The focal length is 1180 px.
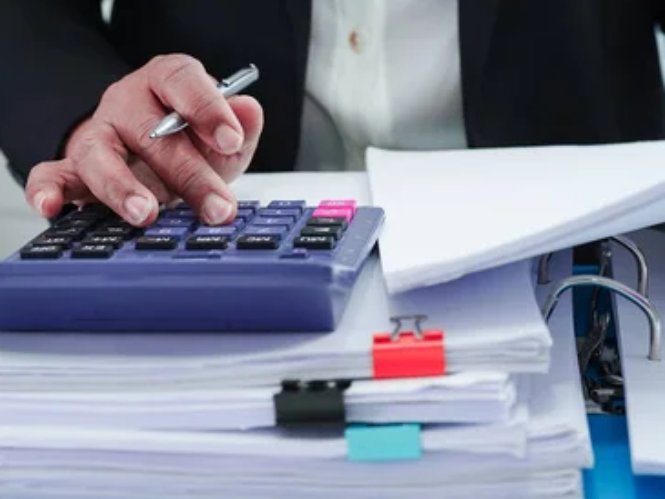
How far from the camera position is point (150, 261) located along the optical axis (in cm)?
49

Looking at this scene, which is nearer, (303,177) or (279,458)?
(279,458)

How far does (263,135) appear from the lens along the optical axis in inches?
39.4

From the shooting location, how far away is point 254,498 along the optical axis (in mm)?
490

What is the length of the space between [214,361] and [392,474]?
3.4 inches

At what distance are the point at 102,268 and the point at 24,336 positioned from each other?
6cm

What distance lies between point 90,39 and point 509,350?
0.57 m

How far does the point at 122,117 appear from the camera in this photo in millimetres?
698

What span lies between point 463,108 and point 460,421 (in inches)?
21.3

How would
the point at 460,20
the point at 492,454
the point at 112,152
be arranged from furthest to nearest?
the point at 460,20, the point at 112,152, the point at 492,454

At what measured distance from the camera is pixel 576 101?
1.01 m

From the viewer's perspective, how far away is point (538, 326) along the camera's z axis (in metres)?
0.48

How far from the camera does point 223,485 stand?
0.49 metres

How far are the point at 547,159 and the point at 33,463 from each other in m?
0.35

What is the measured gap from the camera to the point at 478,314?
0.50m

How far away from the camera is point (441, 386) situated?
462 millimetres

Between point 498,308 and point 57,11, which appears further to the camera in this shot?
point 57,11

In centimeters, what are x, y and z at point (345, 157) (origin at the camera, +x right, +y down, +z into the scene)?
(1, -8, 103)

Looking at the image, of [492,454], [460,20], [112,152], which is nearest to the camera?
[492,454]

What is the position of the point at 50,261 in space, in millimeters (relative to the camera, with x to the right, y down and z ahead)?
(-121, 5, 497)

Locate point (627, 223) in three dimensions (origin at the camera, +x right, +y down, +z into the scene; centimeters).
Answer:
(12, -1, 50)

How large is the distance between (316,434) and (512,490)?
0.08 metres

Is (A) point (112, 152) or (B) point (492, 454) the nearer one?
(B) point (492, 454)
